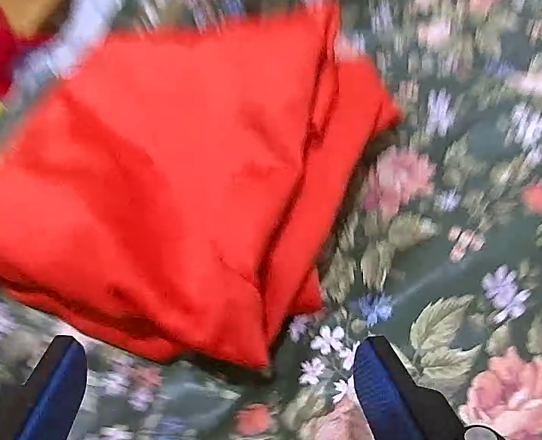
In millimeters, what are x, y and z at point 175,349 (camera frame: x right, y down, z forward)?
(-46, 63, 217)

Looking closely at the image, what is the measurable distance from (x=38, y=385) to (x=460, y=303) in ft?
0.594

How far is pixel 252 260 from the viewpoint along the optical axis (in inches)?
8.04

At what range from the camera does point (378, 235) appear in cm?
22.9

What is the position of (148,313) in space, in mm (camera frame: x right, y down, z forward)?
(-55, 42, 201)

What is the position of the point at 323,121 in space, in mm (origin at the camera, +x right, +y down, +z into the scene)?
(30, -55, 256)

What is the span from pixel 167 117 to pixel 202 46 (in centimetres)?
6.5

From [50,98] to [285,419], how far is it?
249mm

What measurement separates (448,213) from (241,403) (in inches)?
5.32

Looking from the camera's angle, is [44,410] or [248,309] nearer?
[44,410]

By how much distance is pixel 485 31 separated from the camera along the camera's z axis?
342 millimetres

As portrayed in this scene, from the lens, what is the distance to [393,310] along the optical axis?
8.11 inches

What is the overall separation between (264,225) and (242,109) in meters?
0.076

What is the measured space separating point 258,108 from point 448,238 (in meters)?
0.121

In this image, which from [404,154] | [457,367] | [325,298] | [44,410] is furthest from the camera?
[404,154]

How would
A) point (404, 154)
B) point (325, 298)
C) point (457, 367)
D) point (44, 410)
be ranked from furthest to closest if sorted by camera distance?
point (404, 154), point (325, 298), point (457, 367), point (44, 410)

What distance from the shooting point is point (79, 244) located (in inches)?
8.34

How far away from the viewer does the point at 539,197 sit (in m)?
0.217

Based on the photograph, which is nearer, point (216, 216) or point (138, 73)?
point (216, 216)

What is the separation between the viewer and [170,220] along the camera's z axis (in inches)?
8.71

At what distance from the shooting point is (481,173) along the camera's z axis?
0.231m

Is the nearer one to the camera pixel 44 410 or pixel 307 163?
pixel 44 410

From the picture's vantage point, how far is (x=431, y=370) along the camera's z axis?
0.623 ft
